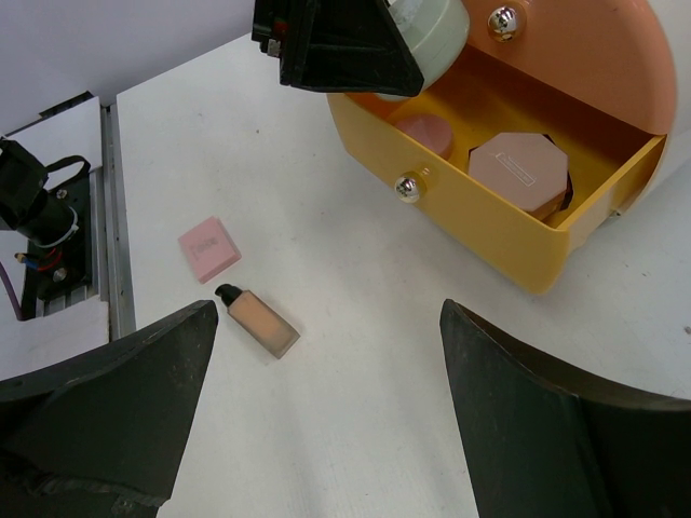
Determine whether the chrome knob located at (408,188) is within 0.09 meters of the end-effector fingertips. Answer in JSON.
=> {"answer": false}
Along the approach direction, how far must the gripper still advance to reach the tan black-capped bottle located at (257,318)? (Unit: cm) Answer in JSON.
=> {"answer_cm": 13.5}
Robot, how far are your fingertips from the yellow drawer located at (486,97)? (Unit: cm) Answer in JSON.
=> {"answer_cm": 31.1}
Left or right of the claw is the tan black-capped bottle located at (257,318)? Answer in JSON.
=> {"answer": "left"}
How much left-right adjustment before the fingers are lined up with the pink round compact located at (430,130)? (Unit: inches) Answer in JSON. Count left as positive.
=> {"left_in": -3.0}
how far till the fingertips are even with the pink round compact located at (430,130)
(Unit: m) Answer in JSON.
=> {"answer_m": 0.233}
